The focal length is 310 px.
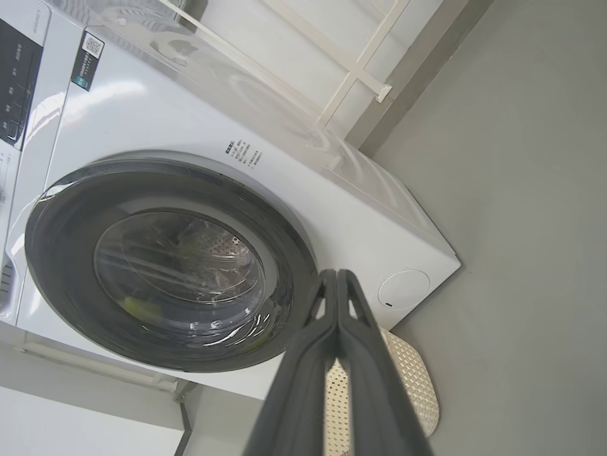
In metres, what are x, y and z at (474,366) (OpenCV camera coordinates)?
(0.267, 0.216, 0.464)

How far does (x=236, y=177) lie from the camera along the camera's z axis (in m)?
0.445

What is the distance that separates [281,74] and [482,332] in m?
1.017

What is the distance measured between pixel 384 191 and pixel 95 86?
48.0cm

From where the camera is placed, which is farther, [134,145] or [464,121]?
[464,121]

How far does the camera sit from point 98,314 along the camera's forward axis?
568 millimetres

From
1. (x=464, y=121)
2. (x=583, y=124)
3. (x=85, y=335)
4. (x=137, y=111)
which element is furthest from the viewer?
(x=464, y=121)

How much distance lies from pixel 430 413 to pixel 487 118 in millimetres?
646

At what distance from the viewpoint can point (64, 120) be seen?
410mm

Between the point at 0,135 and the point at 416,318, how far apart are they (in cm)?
73.2

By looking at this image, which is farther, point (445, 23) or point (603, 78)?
point (445, 23)

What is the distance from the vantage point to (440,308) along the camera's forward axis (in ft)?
1.890

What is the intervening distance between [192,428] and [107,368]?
1.782ft

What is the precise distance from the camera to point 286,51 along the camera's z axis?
1.069 m

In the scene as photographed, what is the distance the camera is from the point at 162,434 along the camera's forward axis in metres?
1.500

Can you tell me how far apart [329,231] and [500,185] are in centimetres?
36.2

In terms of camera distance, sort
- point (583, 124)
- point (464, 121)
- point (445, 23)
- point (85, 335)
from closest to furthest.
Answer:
point (583, 124), point (85, 335), point (464, 121), point (445, 23)

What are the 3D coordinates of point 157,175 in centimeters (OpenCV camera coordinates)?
(-18.3, -6.6, 40.6)

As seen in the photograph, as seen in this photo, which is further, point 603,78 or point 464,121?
point 464,121

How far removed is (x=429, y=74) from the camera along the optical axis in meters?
1.010

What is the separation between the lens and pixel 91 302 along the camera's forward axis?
0.556 metres

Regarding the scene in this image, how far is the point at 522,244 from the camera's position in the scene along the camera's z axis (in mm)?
482

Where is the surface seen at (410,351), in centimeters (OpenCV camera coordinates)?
(18.7, 21.5, 52.8)
